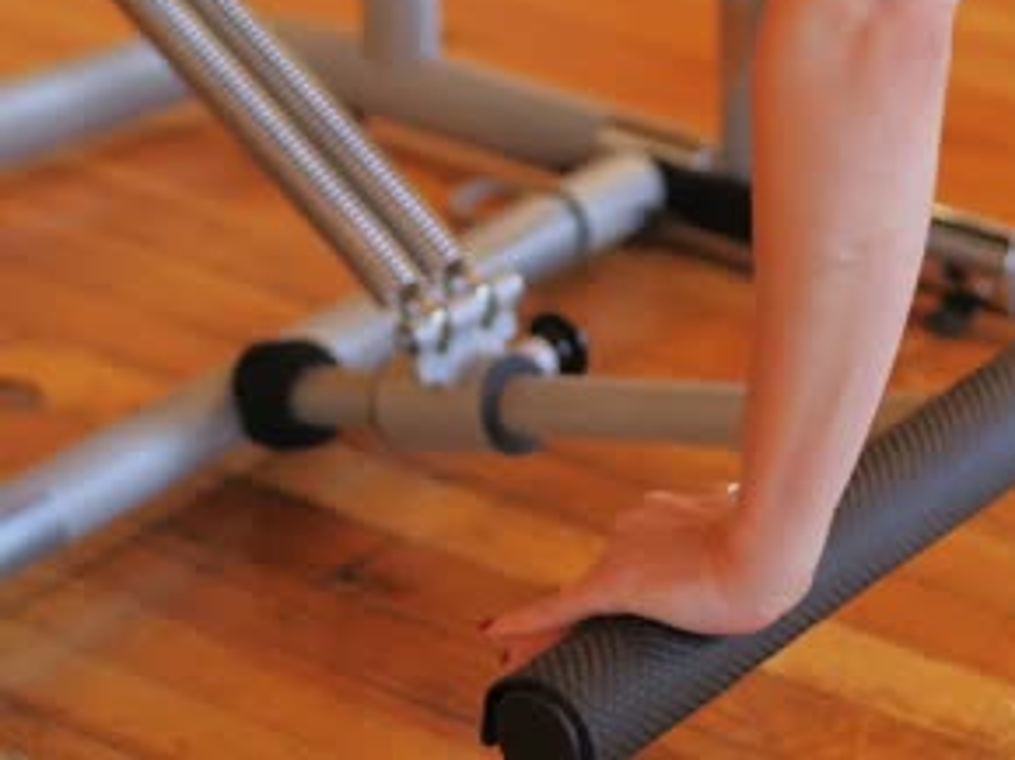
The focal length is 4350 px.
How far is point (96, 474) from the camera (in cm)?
260.7
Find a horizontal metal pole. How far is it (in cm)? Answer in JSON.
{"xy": [540, 411], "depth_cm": 261.7}
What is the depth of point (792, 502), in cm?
217.8
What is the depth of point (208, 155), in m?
3.183
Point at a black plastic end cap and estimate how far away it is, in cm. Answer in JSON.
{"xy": [278, 394], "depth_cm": 267.9}
